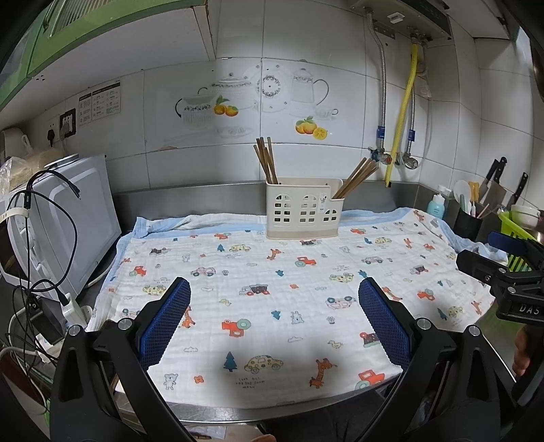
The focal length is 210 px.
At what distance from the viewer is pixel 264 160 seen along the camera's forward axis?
447 mm

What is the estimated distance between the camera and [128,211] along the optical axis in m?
0.526

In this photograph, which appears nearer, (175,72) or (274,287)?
(274,287)

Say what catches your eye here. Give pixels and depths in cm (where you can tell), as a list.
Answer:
- counter [306,406]
- holder [303,211]: 50.3 cm
- chopsticks [267,160]: 44.7 cm

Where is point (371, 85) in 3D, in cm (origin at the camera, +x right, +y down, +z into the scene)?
(31.8, -43.7, 52.6)

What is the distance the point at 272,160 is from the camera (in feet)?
1.538

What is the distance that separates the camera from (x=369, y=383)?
19.5 centimetres

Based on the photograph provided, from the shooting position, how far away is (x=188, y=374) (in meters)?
0.206

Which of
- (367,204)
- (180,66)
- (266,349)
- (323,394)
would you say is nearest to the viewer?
(323,394)

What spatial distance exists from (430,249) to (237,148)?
629 mm

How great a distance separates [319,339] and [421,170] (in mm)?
791

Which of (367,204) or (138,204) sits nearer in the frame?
(138,204)

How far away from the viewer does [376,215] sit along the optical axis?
2.242ft

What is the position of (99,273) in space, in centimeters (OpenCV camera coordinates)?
(-41.8, 12.8, 35.8)

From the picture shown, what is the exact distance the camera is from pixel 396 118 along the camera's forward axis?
586mm

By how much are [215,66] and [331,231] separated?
550mm

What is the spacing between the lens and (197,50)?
335mm

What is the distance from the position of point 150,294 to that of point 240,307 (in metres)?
0.178
